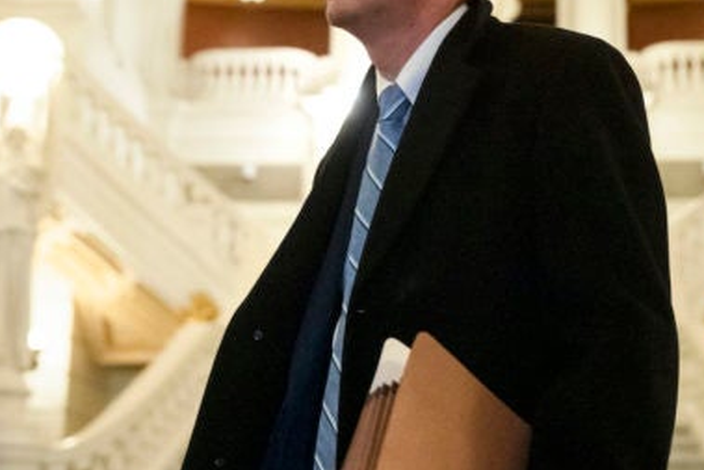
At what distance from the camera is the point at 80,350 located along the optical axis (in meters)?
16.1

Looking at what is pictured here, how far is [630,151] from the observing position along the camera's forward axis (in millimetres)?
1641

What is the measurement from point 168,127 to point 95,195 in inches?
191

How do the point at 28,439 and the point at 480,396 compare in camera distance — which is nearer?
the point at 480,396

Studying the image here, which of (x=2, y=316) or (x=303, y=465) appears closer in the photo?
(x=303, y=465)

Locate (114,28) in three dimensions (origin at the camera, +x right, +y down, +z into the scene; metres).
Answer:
(-2.73, -2.37, 17.80)

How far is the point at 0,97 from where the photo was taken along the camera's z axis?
938cm

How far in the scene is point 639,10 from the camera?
873 inches

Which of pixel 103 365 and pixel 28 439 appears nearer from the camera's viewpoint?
pixel 28 439

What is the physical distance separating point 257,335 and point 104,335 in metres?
14.7

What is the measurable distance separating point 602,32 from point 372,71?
1630cm

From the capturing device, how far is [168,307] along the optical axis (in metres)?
14.4

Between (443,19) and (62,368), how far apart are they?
1376cm

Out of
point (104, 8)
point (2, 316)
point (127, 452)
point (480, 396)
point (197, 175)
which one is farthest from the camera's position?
point (104, 8)

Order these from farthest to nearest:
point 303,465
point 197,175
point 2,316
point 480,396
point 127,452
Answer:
point 197,175
point 127,452
point 2,316
point 303,465
point 480,396

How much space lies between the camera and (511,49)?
178 cm

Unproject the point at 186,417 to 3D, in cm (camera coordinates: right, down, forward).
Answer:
(-133, 146, 1255)

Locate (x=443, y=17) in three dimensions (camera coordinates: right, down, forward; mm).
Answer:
(111, -265, 1889)

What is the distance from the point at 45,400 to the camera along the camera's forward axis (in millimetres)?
15270

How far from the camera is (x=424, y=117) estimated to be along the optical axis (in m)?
1.72

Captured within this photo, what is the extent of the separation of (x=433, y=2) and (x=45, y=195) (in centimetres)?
786

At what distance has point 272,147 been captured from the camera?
1813 cm

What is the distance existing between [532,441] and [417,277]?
23 centimetres
